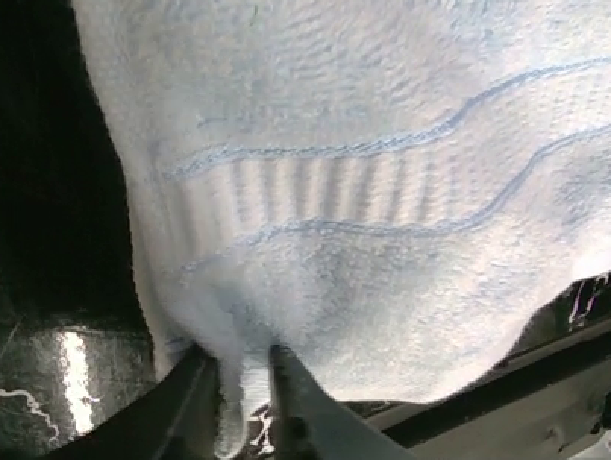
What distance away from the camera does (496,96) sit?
0.149 m

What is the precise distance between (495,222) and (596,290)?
12.1 centimetres

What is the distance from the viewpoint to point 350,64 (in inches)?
4.65

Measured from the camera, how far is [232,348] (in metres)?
0.141

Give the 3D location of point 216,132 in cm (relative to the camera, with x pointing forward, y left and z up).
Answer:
(11.3, 1.7, 1.8)

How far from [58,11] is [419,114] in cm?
7.9

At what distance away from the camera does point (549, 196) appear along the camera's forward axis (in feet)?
0.616

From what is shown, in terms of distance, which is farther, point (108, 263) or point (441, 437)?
point (441, 437)

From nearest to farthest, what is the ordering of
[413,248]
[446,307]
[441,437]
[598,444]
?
1. [413,248]
2. [446,307]
3. [441,437]
4. [598,444]

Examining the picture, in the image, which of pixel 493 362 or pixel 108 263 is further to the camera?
pixel 493 362

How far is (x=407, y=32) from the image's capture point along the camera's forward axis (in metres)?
0.121

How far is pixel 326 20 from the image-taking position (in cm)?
11.0

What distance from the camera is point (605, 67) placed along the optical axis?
6.53 inches

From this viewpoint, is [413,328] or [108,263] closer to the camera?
[108,263]

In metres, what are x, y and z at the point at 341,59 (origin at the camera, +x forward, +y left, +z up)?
(0.116, -0.007, 0.032)

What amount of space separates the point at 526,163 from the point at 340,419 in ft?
0.347

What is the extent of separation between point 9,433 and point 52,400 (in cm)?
1.3

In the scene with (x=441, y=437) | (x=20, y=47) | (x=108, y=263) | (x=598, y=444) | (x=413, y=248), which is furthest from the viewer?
(x=598, y=444)

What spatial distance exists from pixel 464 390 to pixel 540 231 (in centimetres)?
11.4

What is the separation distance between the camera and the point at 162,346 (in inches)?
5.21

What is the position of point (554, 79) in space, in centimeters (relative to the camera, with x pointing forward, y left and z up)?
(15.8, -6.2, 3.7)

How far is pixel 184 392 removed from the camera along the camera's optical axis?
0.123 m
